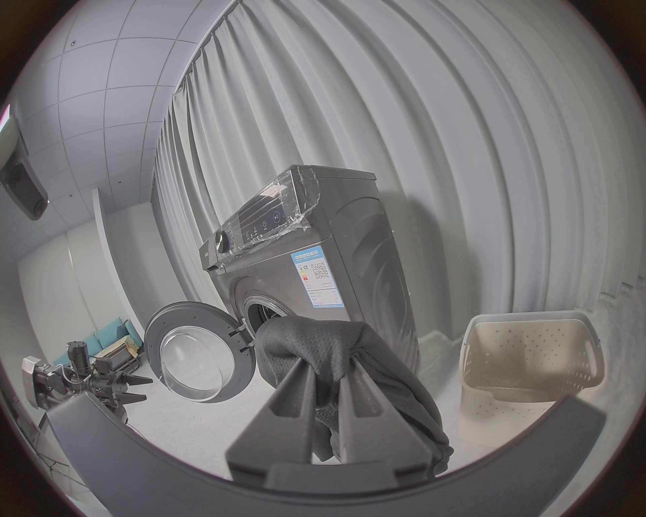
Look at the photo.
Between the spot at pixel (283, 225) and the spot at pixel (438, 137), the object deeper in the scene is the spot at pixel (438, 137).
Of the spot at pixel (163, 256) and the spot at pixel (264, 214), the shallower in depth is the spot at pixel (264, 214).
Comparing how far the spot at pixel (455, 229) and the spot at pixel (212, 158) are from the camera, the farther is the spot at pixel (212, 158).
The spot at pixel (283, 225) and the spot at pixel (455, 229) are 657 mm apart.
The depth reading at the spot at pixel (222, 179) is 1139 mm.
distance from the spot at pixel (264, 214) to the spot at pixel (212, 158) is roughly 1325 mm
